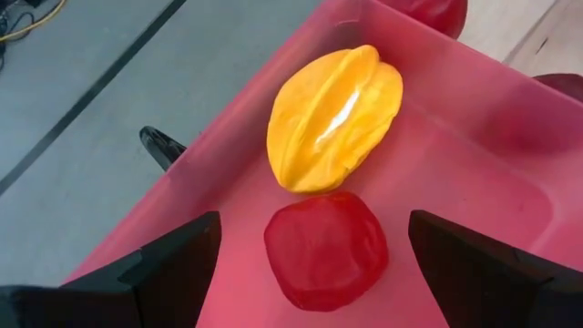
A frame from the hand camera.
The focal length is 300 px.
How far is the spot at <81, 191> from where the picture was taken? (Unit: m) A rough figure will do. Reply in plain English. Answer: 1.3 metres, roughly.
Straight-line distance, the red fruit located at <326, 248> to the spot at <35, 17>? (Unit: m) A rough figure will do. Reply in plain English. Answer: Estimated: 2.5 metres.
Which one is closer up, the yellow starfruit located at <334, 116> or the red fruit located at <326, 248>? Reply in plain English. Answer: The red fruit is closest.
Give me the depth of the spot at <35, 17>. (Unit: m) A rough figure will do. Reply in plain English. Answer: Estimated at 1.8 metres.
Which is farther out, the spot at <298, 259> or the spot at <39, 228>? Reply in plain English. Answer: I think the spot at <39, 228>.
